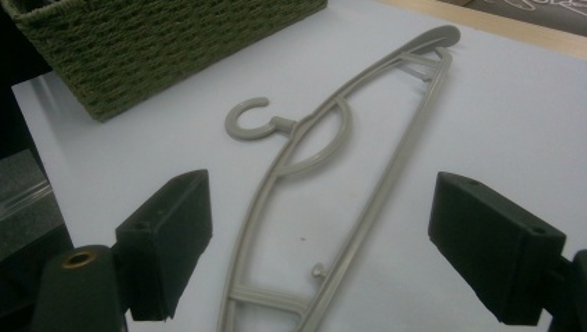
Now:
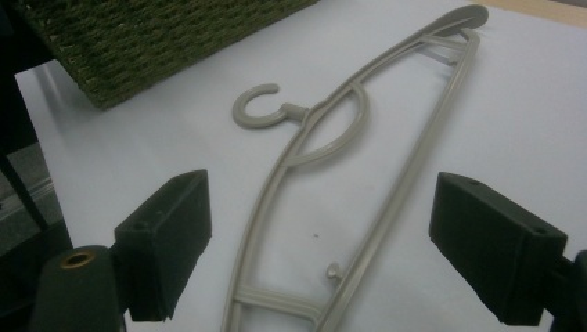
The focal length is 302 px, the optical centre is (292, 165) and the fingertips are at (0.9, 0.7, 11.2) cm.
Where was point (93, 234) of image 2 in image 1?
[93, 236]
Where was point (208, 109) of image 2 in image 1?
[202, 122]
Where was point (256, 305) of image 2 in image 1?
[249, 301]
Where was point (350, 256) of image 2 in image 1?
[333, 257]
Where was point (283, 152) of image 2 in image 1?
[272, 163]
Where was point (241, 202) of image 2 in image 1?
[234, 209]
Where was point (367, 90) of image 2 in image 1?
[350, 104]
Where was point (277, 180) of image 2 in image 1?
[267, 189]
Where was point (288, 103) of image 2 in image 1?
[277, 116]
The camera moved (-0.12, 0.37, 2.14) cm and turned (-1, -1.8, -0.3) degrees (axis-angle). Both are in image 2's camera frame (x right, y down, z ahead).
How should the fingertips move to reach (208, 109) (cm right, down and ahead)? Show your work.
In image 1: (202, 122)
Lens distortion: small
With the camera's turn undone = (202, 122) rotated by (1, 1.8, 0.3) degrees = (212, 117)
Disparity in y = 117 − 109 = 8 px, too small to triangulate
Estimated depth ≈ 30.8 cm
Right of the camera = (x − centre x) × depth ÷ focal length = (208 − 292) × 30.8 ÷ 302 = -8.6 cm
Down from the camera = (y − centre y) × depth ÷ focal length = (109 − 165) × 30.8 ÷ 302 = -5.7 cm
Offset = (right, down, depth) − fingertips = (-8.6, -5.7, 30.8) − (0.9, 0.7, 11.2) = (-9.5, -6.4, 19.6) cm
Between the fingers? no
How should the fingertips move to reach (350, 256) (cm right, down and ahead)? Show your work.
In image 1: (333, 257)
Lens distortion: small
With the camera's turn undone = (333, 257) rotated by (1, 1.8, 0.3) degrees = (342, 252)
Disparity in x = 342 − 350 = -8 px, too small to triangulate
Estimated depth ≈ 19.3 cm
Right of the camera = (x − centre x) × depth ÷ focal length = (350 − 292) × 19.3 ÷ 302 = 3.7 cm
Down from the camera = (y − centre y) × depth ÷ focal length = (256 − 165) × 19.3 ÷ 302 = 5.8 cm
Offset = (right, down, depth) − fingertips = (3.7, 5.8, 19.3) − (0.9, 0.7, 11.2) = (2.8, 5.1, 8.1) cm
Between the fingers? no
